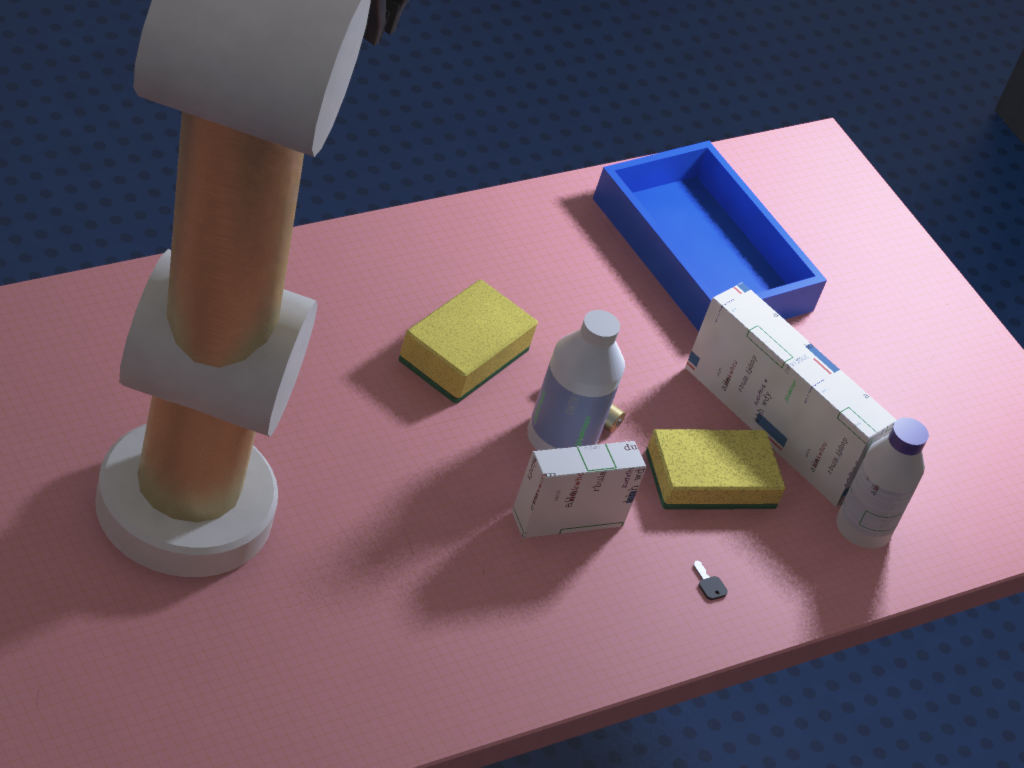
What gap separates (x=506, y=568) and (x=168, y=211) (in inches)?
56.93

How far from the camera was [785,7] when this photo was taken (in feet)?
13.236

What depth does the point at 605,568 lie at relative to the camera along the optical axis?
2.111 m

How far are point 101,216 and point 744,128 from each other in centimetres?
98.0

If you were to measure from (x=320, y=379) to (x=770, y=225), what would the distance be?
47.0 centimetres

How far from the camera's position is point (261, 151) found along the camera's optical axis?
163.5 cm

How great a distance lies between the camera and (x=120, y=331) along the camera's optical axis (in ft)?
7.120

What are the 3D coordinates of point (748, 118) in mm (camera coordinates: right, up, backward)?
(346, 388, -3824)

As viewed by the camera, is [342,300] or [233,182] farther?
[342,300]

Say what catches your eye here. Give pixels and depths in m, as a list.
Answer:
- box (787, 390): 2.206 m

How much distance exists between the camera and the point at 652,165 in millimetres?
2420

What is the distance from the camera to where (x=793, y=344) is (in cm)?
221.4

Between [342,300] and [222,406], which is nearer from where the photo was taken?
[222,406]

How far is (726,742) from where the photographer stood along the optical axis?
3016 millimetres

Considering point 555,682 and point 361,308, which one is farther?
point 361,308

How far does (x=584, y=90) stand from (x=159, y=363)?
6.505 feet

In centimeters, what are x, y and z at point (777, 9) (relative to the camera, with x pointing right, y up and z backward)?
(40.9, 57.6, -402.6)

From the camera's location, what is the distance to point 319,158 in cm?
355.1
